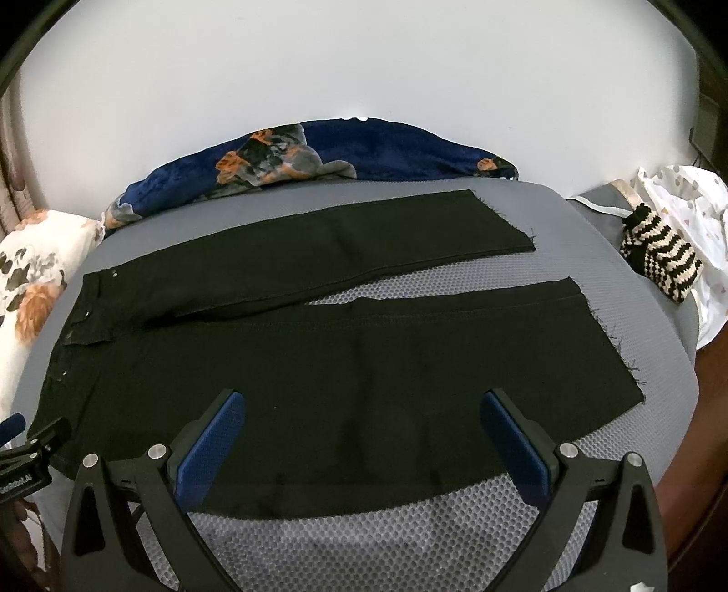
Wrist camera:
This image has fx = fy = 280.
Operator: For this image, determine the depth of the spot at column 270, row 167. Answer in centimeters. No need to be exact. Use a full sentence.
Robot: The spot at column 270, row 167 lies at roughly 48 cm from the camera.
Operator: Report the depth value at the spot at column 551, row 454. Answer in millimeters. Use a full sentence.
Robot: From where the picture was taken, the spot at column 551, row 454 is about 62 mm away.
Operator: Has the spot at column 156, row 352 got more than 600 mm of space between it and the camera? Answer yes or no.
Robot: no
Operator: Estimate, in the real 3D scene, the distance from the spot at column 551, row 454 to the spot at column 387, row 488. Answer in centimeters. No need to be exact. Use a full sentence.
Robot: The spot at column 387, row 488 lies at a distance from the spot at column 551, row 454 of about 14 cm.
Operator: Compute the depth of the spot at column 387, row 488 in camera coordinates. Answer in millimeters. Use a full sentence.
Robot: Along the camera's viewing axis, the spot at column 387, row 488 is 166 mm out.
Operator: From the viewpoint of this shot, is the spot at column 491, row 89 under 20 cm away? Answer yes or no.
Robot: no
